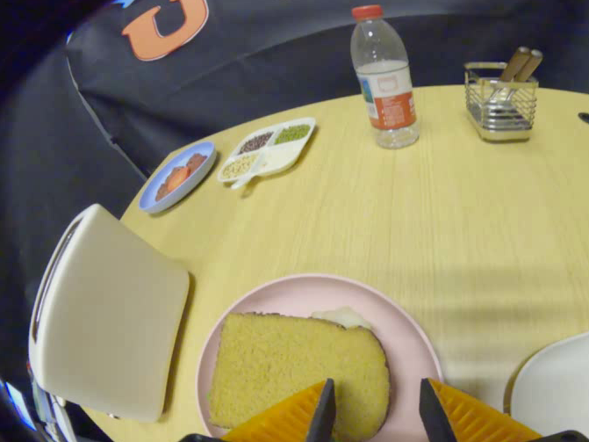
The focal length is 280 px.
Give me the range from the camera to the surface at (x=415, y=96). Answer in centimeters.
That's 45.4 cm.
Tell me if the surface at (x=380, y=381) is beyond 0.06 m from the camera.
Yes.
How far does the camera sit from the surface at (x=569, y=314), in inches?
The depth is 5.2 in.
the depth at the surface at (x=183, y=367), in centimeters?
Approximately 27.1 cm.
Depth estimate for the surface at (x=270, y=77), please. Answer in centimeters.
It's about 65.6 cm away.
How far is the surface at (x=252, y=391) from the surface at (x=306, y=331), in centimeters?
It comes to 6.2 cm.
